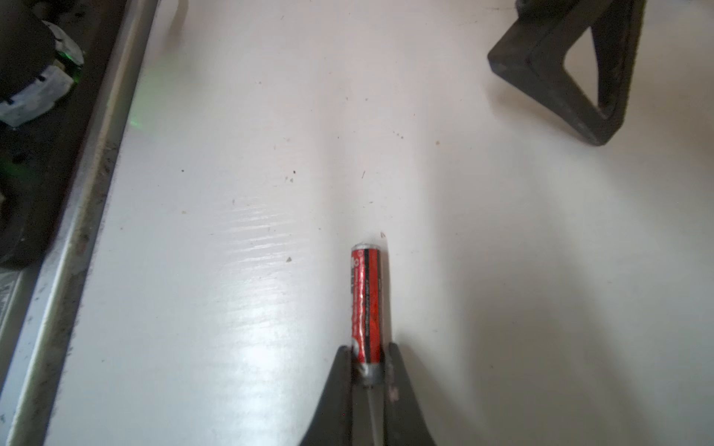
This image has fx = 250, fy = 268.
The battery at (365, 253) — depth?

10.4 cm

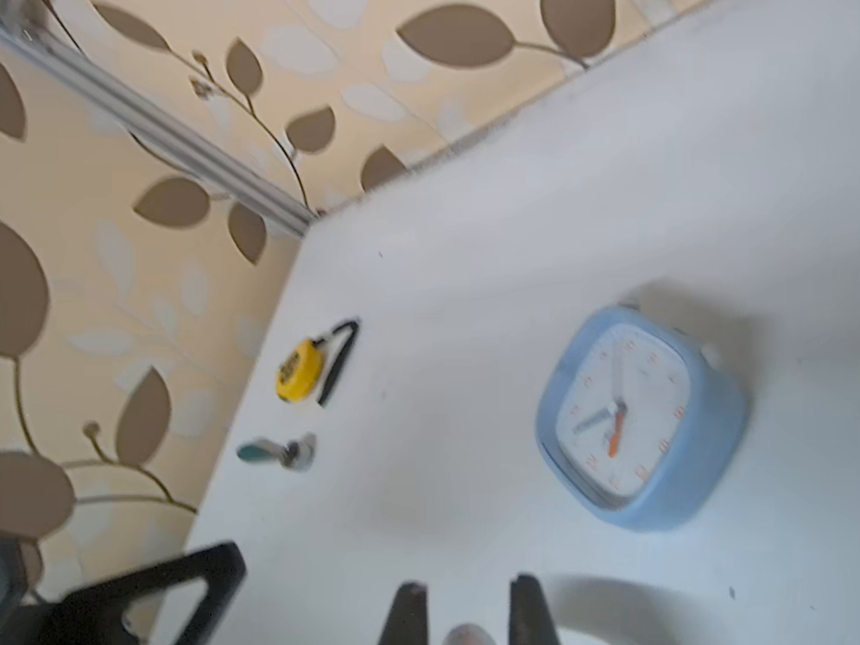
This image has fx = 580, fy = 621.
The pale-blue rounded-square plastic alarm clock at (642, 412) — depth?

28.3 cm

